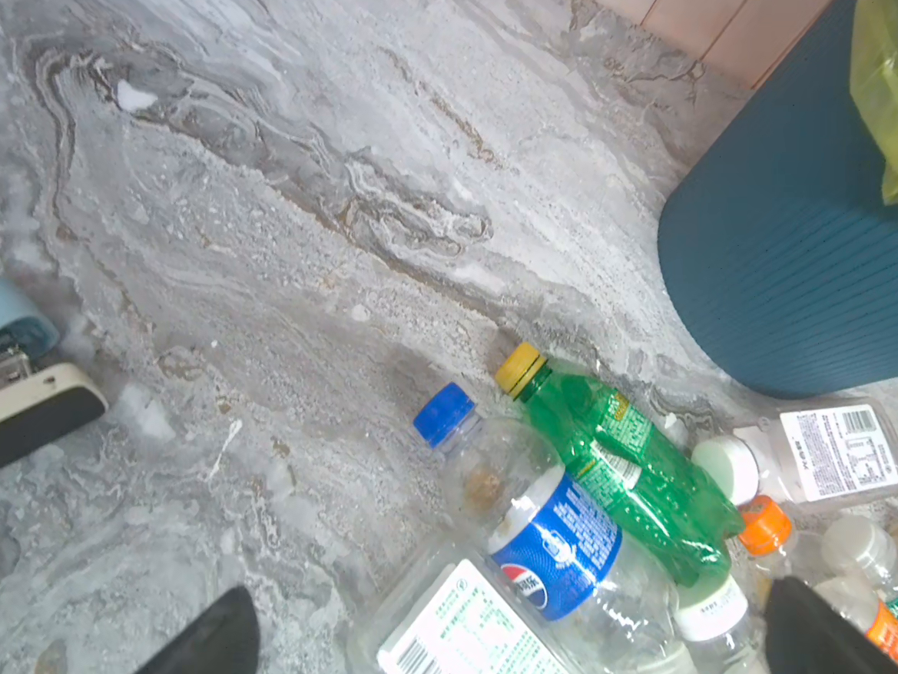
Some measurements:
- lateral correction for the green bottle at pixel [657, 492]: Right.
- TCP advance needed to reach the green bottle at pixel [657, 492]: 15.0 cm.
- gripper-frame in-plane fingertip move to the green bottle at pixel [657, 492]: 8.2 cm right, then 11.8 cm down.
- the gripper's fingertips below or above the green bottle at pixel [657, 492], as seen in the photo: Below.
